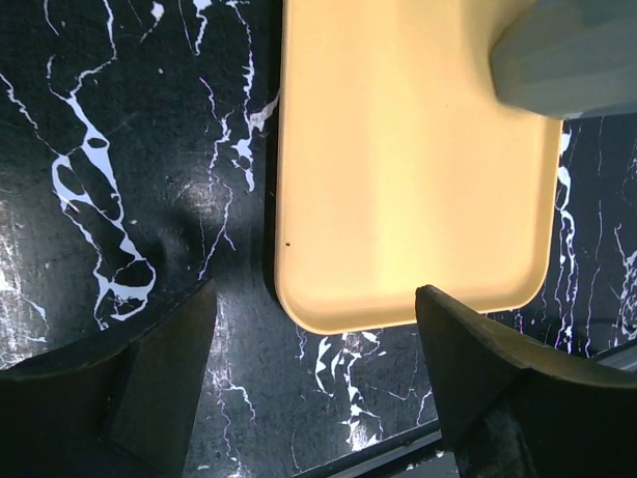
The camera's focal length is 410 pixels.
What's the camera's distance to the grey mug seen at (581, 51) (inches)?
8.2 inches.
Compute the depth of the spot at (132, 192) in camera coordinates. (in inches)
7.3 inches.
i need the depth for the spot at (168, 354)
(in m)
0.100 metres.
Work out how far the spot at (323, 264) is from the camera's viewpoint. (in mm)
233 millimetres.
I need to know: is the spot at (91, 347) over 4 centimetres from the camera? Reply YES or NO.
YES.
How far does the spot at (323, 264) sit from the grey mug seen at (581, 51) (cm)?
17.7 centimetres.
